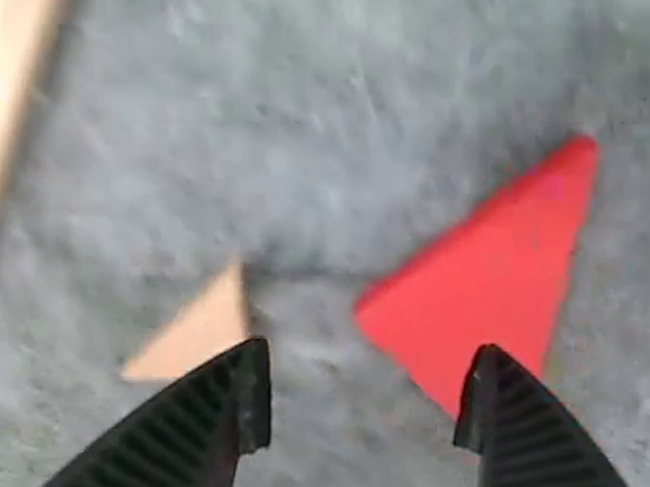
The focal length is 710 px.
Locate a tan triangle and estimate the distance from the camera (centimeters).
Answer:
[191,333], 18.1 centimeters

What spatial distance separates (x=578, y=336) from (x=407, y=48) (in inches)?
3.48

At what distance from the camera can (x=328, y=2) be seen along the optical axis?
6.03 inches

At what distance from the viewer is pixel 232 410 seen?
11.3 cm

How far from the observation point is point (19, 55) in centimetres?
15.2

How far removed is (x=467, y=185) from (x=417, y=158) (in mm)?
14

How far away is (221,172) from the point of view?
0.171 m

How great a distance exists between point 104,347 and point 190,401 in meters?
0.093

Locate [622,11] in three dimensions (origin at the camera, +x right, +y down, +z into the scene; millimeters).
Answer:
(63, -49, 152)

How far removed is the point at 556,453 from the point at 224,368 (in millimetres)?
54

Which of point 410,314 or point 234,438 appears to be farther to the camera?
point 410,314

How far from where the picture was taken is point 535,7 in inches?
5.98

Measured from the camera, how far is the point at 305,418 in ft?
0.667

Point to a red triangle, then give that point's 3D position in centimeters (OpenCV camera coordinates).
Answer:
[493,290], at (4.1, 1.2, 17.4)

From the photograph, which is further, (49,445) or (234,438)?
(49,445)

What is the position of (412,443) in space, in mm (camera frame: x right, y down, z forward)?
(25, 58, 206)

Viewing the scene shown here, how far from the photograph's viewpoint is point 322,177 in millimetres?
171

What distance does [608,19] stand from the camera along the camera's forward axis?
152mm

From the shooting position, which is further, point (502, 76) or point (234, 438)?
point (502, 76)
